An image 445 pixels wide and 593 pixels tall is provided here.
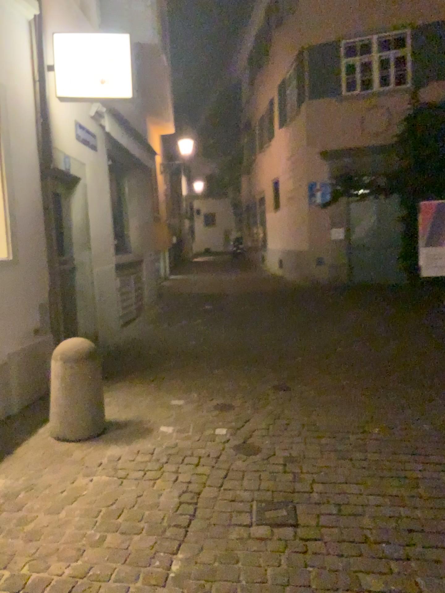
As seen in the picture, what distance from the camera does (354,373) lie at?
4.99 metres

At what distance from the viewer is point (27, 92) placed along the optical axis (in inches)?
163

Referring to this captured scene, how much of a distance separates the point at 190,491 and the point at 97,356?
4.15ft

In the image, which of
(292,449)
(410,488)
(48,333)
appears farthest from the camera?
(48,333)

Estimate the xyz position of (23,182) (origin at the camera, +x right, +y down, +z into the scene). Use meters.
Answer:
(-1.64, -0.89, 4.12)

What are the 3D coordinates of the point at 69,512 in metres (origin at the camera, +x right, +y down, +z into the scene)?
(-0.79, 1.16, 2.60)

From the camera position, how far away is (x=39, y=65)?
14.5 feet

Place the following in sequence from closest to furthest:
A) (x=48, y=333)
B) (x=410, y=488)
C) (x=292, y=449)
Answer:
(x=410, y=488)
(x=292, y=449)
(x=48, y=333)

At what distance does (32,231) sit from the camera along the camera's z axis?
4223 millimetres

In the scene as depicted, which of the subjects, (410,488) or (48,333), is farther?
(48,333)

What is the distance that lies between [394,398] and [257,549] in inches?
94.4

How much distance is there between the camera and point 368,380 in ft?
15.7

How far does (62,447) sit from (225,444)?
1099mm

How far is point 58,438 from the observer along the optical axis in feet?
11.4

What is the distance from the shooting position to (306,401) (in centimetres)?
431

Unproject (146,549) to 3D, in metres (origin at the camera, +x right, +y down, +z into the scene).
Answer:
(-0.35, 1.20, 2.31)

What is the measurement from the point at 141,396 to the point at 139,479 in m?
1.52

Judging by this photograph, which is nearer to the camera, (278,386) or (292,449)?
(292,449)

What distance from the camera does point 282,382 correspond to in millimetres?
4805

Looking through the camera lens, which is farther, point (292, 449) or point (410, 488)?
point (292, 449)

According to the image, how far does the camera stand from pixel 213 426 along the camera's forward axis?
378cm

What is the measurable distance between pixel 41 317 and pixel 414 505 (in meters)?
3.29

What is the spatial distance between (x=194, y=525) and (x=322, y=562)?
65cm
